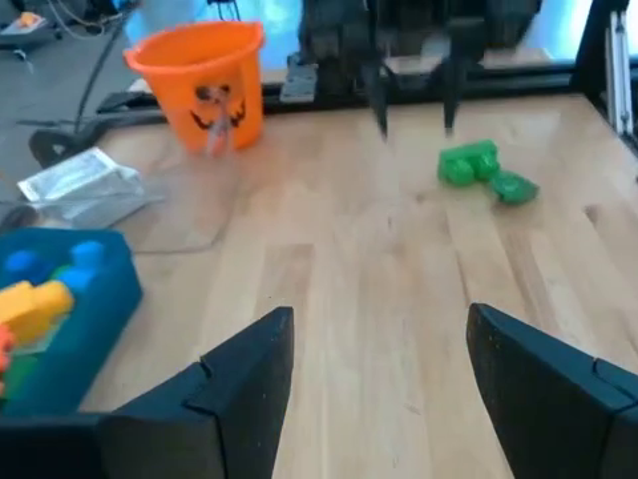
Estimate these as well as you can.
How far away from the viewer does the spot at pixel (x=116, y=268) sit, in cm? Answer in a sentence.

The depth of the spot at pixel (x=116, y=268) is 37.9cm.

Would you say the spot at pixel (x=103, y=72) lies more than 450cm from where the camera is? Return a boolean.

false

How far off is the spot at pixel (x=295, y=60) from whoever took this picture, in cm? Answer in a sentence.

Looking through the camera, the spot at pixel (x=295, y=60) is about 74.1cm away.

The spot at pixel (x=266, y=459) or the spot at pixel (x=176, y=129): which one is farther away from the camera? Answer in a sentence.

Of the spot at pixel (x=266, y=459) and the spot at pixel (x=176, y=129), the one farther from the camera is the spot at pixel (x=176, y=129).

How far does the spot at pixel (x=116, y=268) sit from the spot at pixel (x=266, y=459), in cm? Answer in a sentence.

Measured point to point, the spot at pixel (x=266, y=459) and the spot at pixel (x=116, y=268) are 34.0cm apart.

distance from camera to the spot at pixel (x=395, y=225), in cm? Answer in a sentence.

The spot at pixel (x=395, y=225) appears at a camera distance of 44.9cm.

